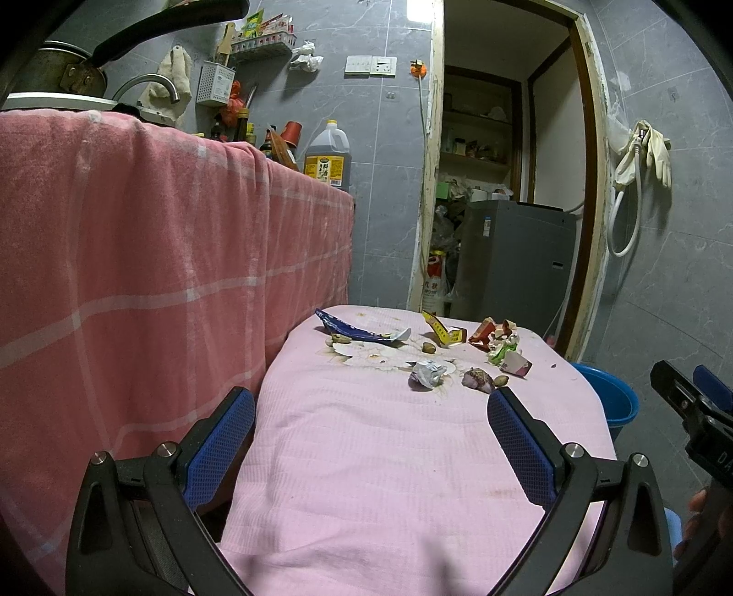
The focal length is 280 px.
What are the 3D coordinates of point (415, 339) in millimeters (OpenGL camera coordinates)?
(78, -50, -458)

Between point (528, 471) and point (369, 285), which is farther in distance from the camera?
point (369, 285)

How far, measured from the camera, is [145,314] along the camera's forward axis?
5.51 inches

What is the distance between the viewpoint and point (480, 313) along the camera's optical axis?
128.3 cm

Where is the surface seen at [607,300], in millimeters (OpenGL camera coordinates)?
(946, 33, -812)

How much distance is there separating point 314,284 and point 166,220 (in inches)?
15.56

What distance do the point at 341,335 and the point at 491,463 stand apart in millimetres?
265

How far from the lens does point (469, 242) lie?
149.1 cm

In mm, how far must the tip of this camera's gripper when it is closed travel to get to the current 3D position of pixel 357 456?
119

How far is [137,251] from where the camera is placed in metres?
0.125

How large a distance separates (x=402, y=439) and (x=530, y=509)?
132 mm

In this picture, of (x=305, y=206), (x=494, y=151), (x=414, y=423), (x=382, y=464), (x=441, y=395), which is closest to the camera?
(x=382, y=464)

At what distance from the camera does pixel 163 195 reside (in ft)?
0.434

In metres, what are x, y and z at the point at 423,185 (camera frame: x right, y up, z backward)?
(0.176, 0.386, -0.813)

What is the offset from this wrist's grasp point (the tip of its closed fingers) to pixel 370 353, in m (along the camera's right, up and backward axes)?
(0.004, -0.026, -0.247)

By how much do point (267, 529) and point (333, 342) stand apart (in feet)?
0.897

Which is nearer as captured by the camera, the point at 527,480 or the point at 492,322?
the point at 527,480

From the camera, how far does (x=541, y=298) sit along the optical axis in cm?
122.3

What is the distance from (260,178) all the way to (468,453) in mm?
321

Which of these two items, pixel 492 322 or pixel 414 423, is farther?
pixel 492 322

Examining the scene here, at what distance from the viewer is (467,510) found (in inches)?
6.23

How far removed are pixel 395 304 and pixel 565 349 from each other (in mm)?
765

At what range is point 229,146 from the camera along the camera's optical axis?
196 millimetres

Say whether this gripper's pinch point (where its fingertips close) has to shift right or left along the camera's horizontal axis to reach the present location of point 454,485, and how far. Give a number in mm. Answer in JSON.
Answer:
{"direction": "right", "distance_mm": 68}

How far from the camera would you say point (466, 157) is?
1.843 metres

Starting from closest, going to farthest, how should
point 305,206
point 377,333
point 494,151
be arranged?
1. point 305,206
2. point 377,333
3. point 494,151

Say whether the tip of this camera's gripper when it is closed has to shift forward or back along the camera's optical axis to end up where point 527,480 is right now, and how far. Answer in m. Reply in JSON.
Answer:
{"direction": "back", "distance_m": 0.064}
